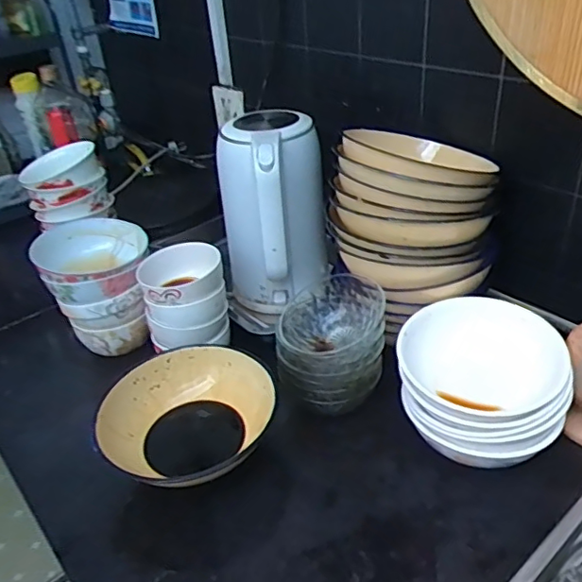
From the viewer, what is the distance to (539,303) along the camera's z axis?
0.719 m

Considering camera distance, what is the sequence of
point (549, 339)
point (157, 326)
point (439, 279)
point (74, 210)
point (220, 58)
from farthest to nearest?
point (220, 58), point (74, 210), point (157, 326), point (439, 279), point (549, 339)

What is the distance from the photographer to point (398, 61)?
0.751 metres

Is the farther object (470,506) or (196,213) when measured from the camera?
(196,213)

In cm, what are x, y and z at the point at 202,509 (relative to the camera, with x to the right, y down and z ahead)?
(-9.2, 22.8, 59.0)

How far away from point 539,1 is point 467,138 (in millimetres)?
282

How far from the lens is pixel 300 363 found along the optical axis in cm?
61.2

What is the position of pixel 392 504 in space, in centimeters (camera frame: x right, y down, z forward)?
(10.2, 21.3, 56.8)

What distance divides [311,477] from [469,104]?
475mm

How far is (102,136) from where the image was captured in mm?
1220

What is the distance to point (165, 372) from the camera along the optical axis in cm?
67.6

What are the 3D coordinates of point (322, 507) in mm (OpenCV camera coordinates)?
(32, 219, 571)

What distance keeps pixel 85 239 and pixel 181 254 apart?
152 millimetres

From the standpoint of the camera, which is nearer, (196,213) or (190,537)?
(190,537)

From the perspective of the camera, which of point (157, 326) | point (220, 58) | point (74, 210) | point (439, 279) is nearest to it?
point (439, 279)

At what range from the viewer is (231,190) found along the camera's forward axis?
0.799 meters

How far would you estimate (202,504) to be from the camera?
1.960 ft

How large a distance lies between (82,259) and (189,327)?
0.194 m

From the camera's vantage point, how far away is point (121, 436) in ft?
1.958

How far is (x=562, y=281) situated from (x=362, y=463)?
33.0 cm

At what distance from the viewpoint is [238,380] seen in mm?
668

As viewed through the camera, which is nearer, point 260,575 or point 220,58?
point 260,575

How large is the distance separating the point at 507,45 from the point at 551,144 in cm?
21.8
